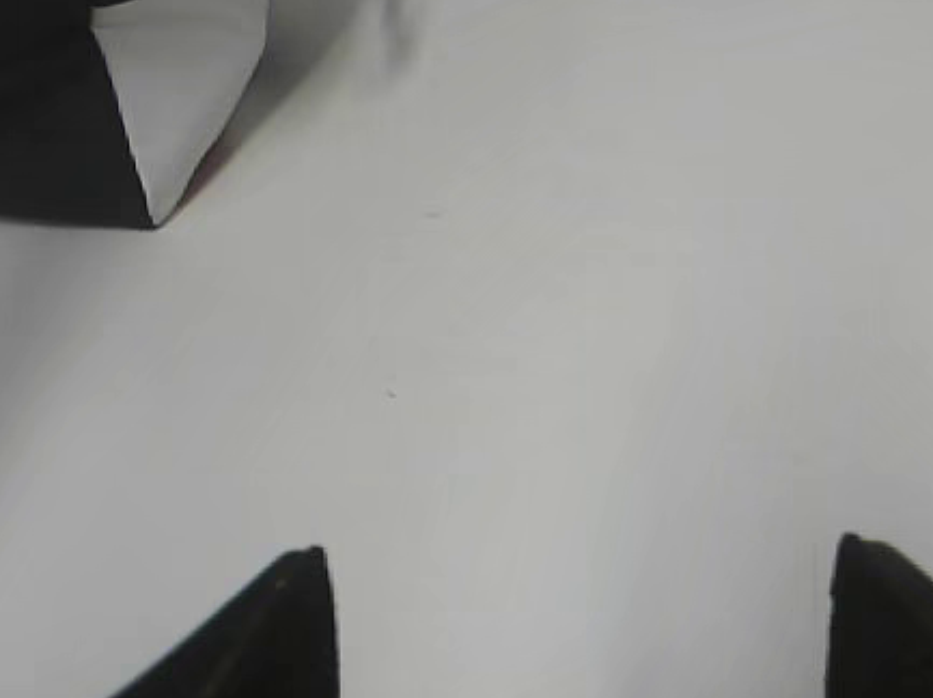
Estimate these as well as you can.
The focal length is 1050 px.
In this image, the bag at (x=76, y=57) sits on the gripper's left.
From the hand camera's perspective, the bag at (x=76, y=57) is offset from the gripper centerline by 2.2 cm up.
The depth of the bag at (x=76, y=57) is 42.2 cm.
